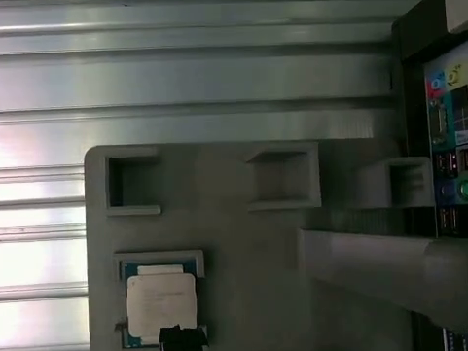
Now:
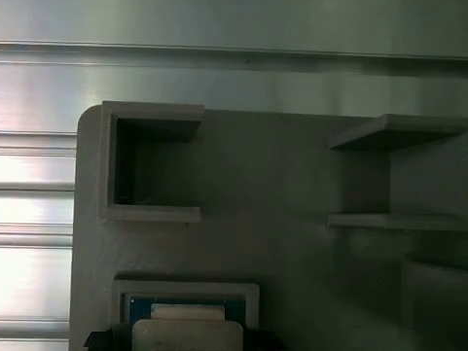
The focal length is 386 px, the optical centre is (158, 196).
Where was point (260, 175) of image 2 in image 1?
[201, 182]
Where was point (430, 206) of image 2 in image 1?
[301, 194]
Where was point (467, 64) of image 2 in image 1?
[333, 100]
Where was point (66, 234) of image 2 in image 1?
[80, 229]
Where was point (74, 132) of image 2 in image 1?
[81, 164]
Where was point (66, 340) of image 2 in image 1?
[86, 295]
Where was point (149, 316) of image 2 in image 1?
[136, 274]
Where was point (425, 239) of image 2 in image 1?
[311, 215]
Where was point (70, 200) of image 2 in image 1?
[81, 207]
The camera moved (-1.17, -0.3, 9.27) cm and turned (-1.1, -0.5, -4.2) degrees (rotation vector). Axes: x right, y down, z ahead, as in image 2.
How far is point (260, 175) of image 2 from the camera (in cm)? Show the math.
Same point in image 1: (201, 182)
Lens distortion: small
With the camera's turn undone = (201, 182) rotated by (1.1, 0.5, 4.2) degrees = (206, 178)
Disparity in x = 206 − 260 = -54 px
Pixels from centre = 206 − 158 = 48 px
Depth = (focal length × move right − pixels from centre × move ahead) ÷ disparity = (386 × (-1.17) − 48 × 9.27) ÷ (-54) = (-451.62 − 444.96) ÷ (-54) = -896.58 ÷ (-54) = 16.6 cm
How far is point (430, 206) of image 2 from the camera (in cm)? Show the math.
Same point in image 1: (301, 194)
Lens distortion: small
With the camera's turn undone = (301, 194) rotated by (1.1, 0.5, 4.2) degrees = (305, 197)
Disparity in x = 305 − 430 = -125 px
Pixels from centre = 305 − 158 = 147 px
Depth = (focal length × move right − pixels from centre × move ahead) ÷ disparity = (386 × (-1.17) − 147 × 9.27) ÷ (-125) = (-451.62 − 1362.69) ÷ (-125) = -1814.31 ÷ (-125) = 14.5 cm
